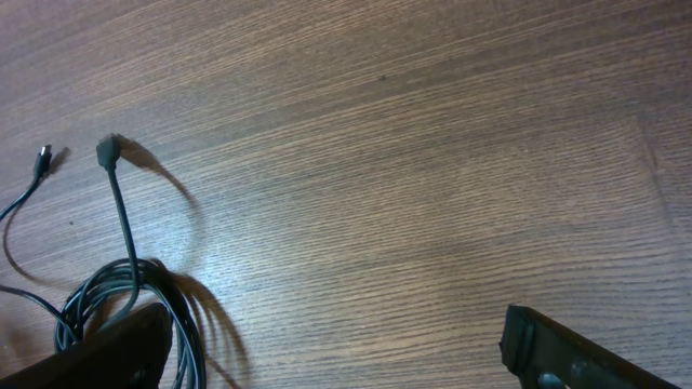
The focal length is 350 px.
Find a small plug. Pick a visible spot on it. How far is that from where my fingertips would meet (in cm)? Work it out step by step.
Where the fingertips would meet: pixel (341, 322), depth ≈ 9.5 cm
Small plug: pixel (109, 147), depth ≈ 25.4 cm
Forward = object depth − fingertip depth = 25.4 − 9.5 = 15.9 cm
Right of the fingertips ≈ -17.0 cm
Down from the fingertips ≈ -6.9 cm
Straight-line distance = √(forward² + right² + down²) = √(15.9² + (-17.0)² + (-6.9)²) = 24.3 cm
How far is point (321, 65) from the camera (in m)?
0.232
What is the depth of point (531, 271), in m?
0.183
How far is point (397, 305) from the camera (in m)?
0.196
